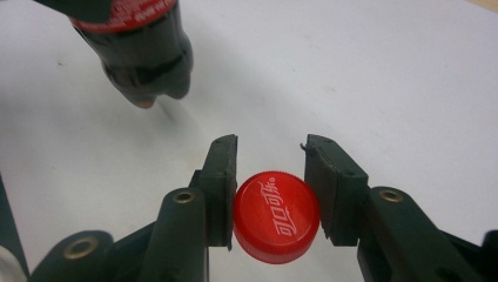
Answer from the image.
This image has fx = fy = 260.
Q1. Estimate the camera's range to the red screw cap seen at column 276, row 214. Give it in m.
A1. 0.069m

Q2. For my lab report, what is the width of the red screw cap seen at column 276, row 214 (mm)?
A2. 23mm

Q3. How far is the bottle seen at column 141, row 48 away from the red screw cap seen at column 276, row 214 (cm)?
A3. 11.7cm

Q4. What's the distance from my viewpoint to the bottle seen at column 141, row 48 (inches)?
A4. 5.4in

